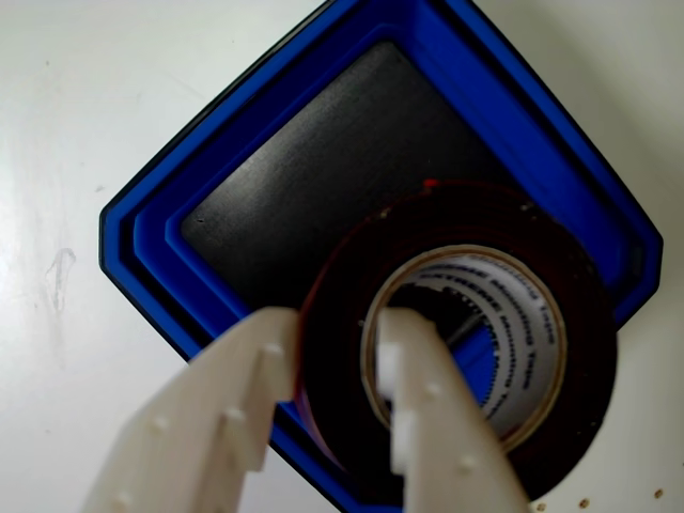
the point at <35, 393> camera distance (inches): 8.8
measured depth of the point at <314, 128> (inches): 8.4
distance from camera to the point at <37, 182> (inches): 8.7
